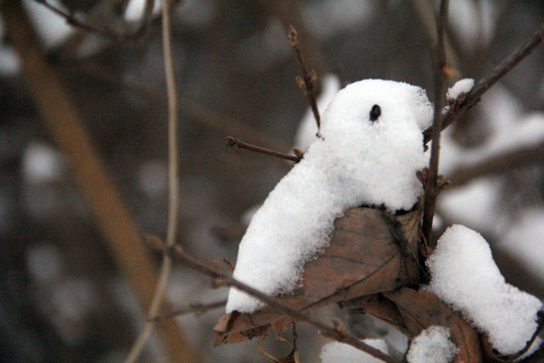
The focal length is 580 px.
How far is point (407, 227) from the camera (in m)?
0.170
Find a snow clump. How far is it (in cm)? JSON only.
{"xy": [334, 183], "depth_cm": 17.7}
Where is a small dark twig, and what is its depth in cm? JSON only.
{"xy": [306, 75], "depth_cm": 18.5}
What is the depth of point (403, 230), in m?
0.170
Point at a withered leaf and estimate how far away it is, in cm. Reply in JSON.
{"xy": [349, 266], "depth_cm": 17.0}
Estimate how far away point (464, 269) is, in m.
0.172
